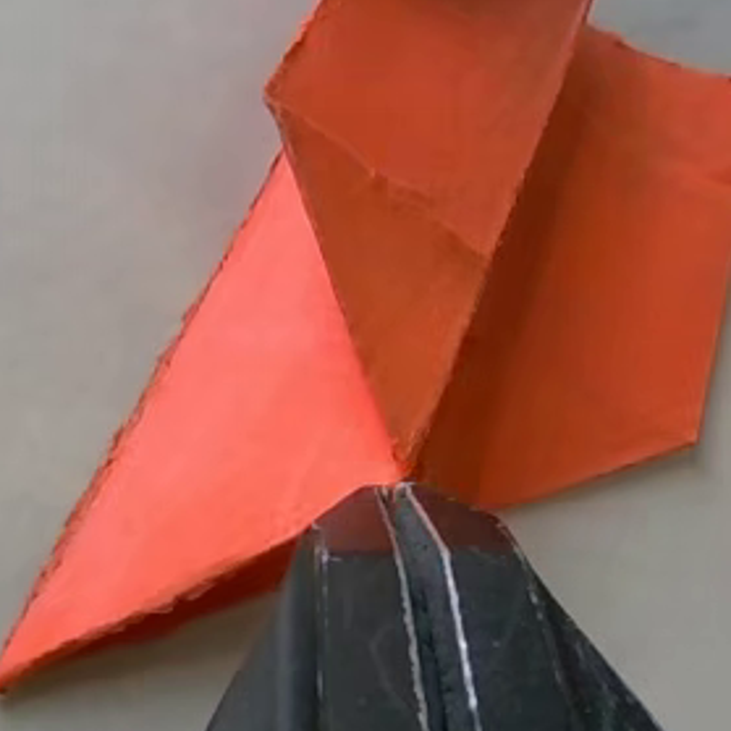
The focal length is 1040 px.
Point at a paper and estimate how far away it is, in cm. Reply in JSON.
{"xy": [465, 292], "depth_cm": 11.9}
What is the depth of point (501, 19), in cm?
15.0
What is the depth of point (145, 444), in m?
0.119
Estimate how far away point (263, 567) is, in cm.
10.6
